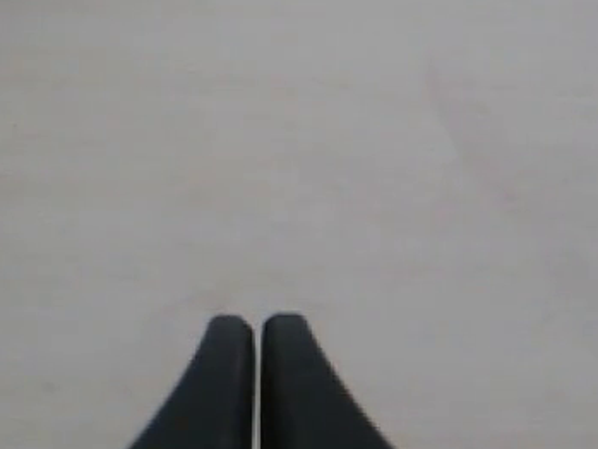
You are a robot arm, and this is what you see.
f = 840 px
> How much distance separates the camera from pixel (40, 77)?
About 17.3 in.
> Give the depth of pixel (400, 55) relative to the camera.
About 18.9 in.
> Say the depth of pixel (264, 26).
About 19.4 in.
